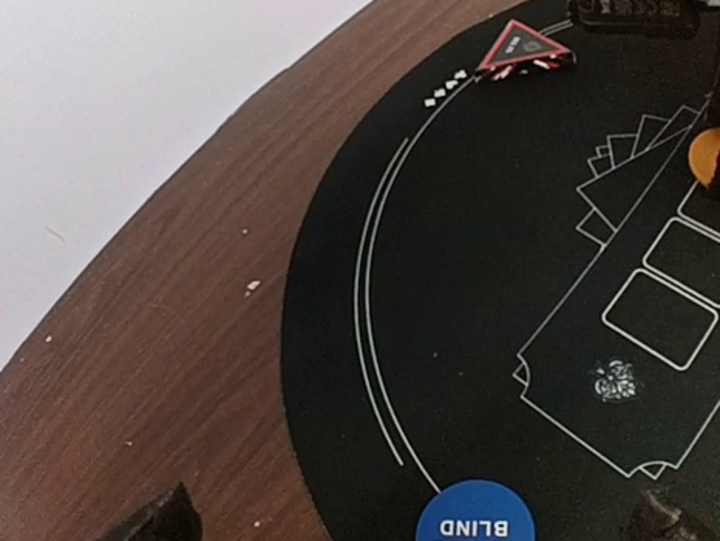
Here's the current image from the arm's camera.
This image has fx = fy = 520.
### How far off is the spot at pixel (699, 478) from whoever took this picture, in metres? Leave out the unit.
0.161

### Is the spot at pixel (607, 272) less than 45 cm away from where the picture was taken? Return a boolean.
True

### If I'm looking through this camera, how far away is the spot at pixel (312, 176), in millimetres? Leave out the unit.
348

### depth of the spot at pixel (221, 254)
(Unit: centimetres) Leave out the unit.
34.3

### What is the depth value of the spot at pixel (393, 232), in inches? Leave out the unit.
11.4

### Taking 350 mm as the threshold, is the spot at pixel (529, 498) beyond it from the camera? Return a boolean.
False

